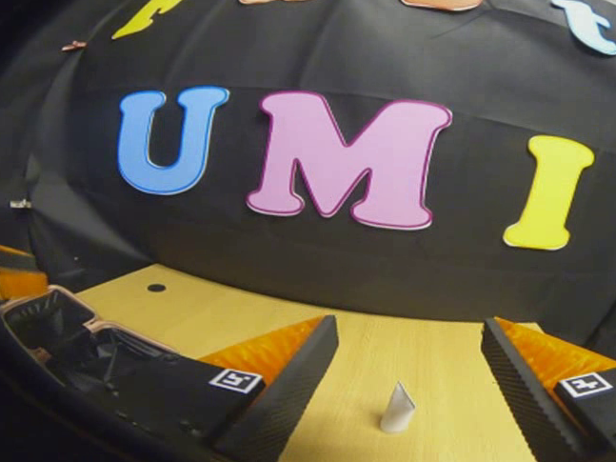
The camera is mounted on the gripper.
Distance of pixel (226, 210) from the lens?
667 millimetres
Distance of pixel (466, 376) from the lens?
439 millimetres
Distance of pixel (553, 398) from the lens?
48 millimetres
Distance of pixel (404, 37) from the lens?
425 millimetres
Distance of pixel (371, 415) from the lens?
370 millimetres
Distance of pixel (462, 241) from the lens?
535 millimetres
